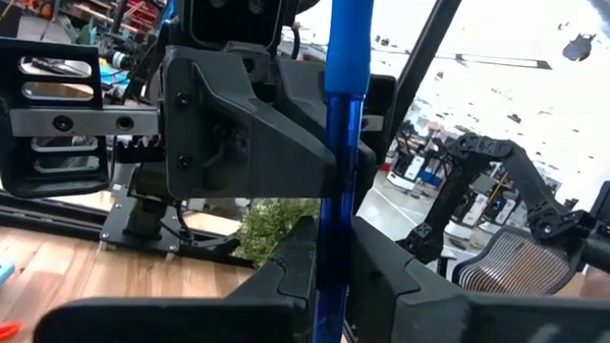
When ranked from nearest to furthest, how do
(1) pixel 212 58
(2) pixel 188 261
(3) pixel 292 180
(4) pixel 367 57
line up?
(4) pixel 367 57, (3) pixel 292 180, (1) pixel 212 58, (2) pixel 188 261

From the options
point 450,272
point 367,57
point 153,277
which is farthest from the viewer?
point 450,272

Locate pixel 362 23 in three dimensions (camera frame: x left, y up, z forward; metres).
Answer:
(-0.014, 0.037, 0.083)

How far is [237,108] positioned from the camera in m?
0.12

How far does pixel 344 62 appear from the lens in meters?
0.09

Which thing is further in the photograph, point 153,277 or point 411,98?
point 411,98

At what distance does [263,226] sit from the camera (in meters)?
0.49

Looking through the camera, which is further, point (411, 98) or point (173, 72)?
point (411, 98)

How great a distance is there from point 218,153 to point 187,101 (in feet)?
0.08

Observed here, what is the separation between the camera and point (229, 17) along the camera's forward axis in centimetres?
17.9

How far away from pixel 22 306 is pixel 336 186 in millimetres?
481

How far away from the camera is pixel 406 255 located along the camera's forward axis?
75mm

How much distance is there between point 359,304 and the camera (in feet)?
0.25

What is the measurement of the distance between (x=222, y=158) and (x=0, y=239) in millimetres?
531

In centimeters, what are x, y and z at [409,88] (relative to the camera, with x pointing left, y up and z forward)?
(-19.3, 15.4, 61.0)

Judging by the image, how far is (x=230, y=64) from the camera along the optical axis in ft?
0.44

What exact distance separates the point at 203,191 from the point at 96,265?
466mm

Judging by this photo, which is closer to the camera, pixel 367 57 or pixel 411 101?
pixel 367 57

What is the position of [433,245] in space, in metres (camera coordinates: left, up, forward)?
(-0.302, -0.176, 0.774)

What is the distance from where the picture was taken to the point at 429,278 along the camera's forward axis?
0.214 feet

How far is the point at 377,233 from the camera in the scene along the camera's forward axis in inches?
3.49

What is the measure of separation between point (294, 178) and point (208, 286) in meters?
0.52

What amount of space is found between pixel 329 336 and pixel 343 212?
0.125ft
